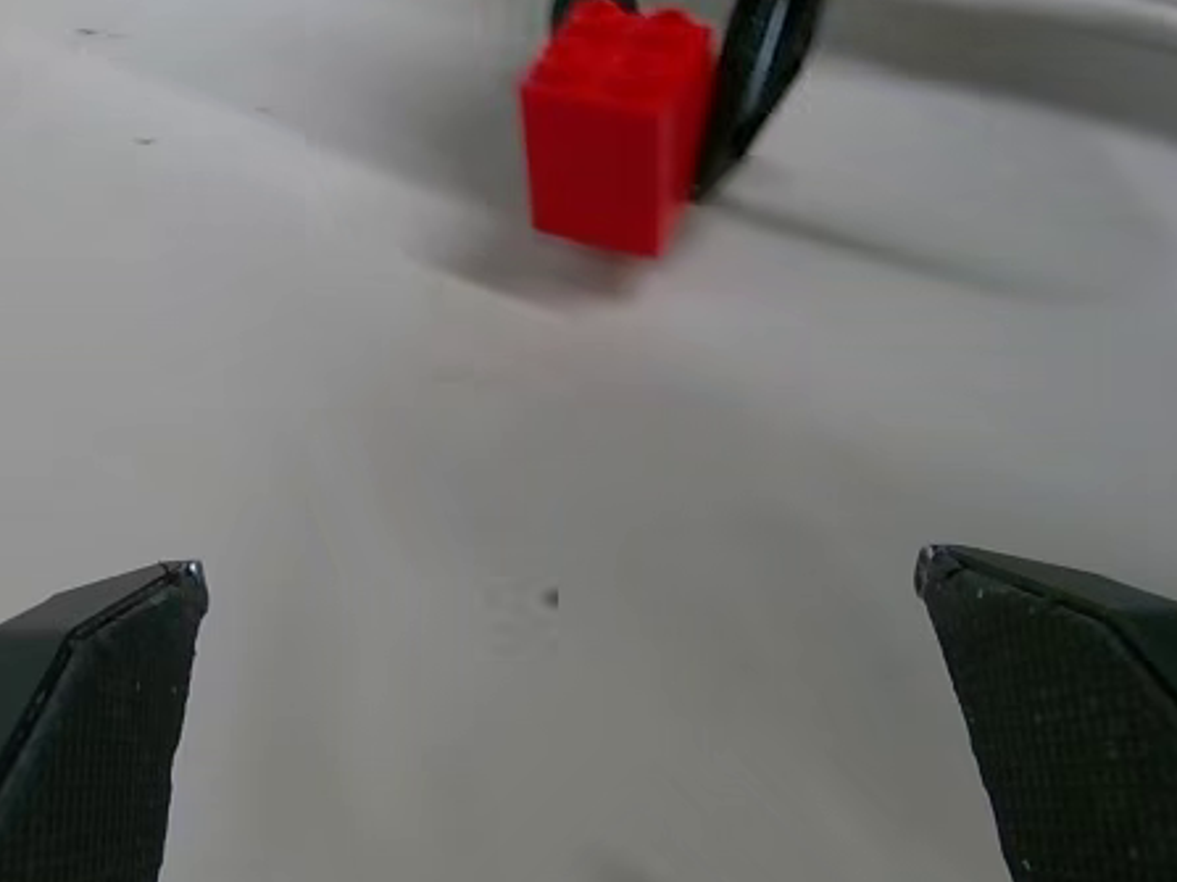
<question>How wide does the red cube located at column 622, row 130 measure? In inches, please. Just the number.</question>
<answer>1.6</answer>
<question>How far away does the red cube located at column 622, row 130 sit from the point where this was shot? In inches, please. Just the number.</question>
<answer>8.0</answer>
